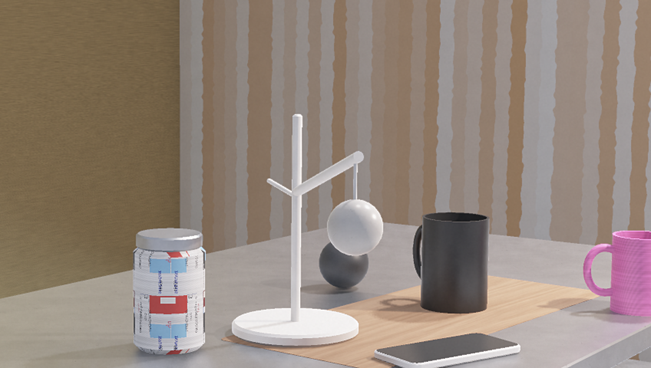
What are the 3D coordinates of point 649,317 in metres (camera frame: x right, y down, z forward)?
(0.392, 0.162, 1.654)

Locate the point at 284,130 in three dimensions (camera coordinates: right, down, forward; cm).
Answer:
(-16.9, -21.9, 560.3)

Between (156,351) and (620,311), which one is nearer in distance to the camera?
(156,351)

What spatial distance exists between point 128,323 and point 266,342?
195 millimetres

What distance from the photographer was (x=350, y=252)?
1.36m

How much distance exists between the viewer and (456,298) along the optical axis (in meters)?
1.66

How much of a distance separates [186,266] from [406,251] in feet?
2.37

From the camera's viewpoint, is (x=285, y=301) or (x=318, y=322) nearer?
(x=318, y=322)

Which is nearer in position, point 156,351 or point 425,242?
point 156,351

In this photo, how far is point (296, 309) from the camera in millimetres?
1542

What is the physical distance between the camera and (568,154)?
4.96 metres

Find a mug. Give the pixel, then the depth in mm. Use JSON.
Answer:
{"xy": [626, 272], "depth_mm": 1665}

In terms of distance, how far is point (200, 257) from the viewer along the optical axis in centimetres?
145.2

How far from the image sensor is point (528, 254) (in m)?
2.09

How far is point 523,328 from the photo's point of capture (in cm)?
158.9

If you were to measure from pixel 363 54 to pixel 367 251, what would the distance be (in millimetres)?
4047

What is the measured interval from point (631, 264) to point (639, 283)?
2.5 cm

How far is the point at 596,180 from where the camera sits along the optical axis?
490.8 cm
